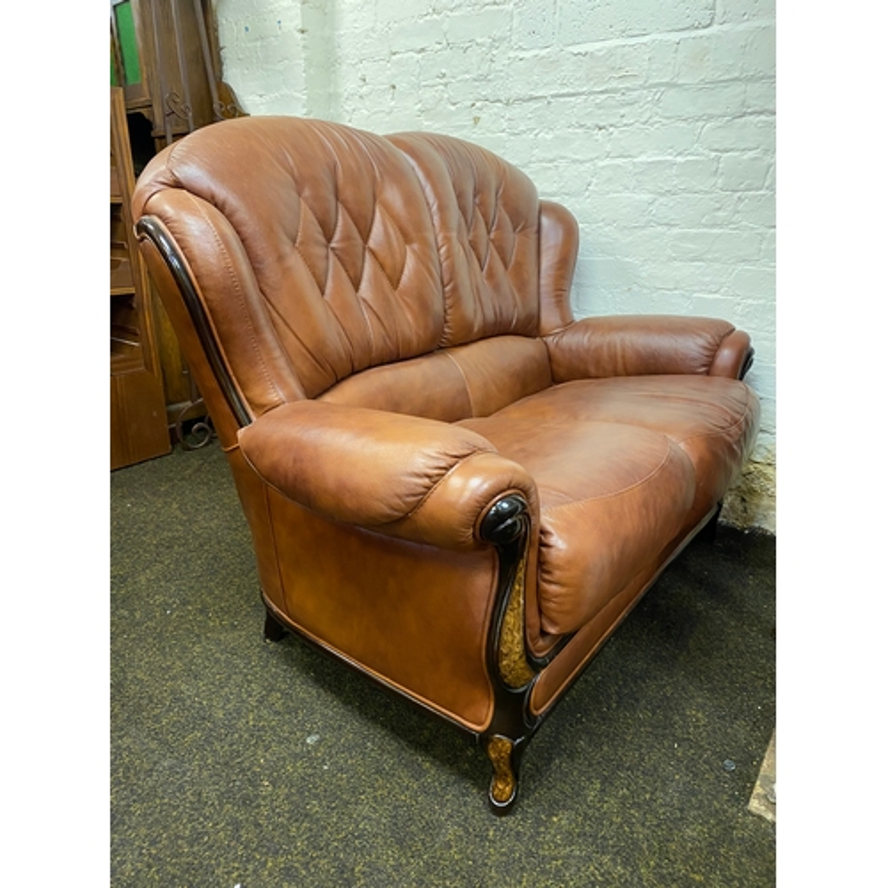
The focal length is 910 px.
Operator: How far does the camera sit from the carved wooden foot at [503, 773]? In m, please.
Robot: approximately 1.60 metres
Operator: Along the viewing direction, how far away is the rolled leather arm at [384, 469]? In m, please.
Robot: approximately 1.41 metres
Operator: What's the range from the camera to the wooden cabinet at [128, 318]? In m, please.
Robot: approximately 3.10 metres
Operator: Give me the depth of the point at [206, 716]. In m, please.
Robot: approximately 1.85 metres
